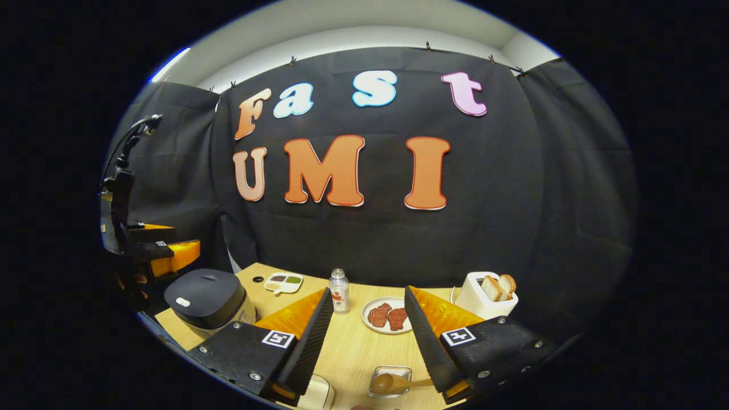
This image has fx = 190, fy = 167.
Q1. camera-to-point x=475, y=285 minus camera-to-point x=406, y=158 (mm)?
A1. Just about -218 millimeters.

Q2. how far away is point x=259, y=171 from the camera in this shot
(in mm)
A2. Close to 773 millimeters.

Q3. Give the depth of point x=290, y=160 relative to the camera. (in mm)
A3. Somewhere near 733 millimeters.

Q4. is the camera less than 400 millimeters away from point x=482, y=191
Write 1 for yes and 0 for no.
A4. 0

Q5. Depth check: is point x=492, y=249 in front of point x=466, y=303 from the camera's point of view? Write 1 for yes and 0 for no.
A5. 0

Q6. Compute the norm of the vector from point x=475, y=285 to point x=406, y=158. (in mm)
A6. Somewhere around 551 millimeters.

